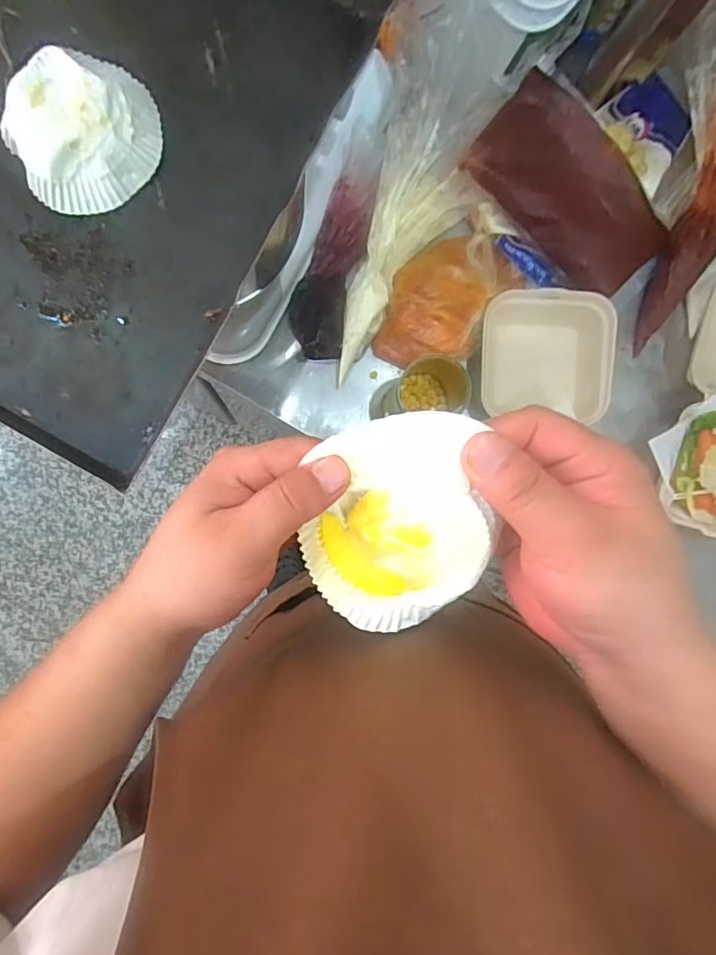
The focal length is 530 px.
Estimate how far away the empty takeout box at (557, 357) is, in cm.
62.0
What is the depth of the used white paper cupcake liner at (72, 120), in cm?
38.5
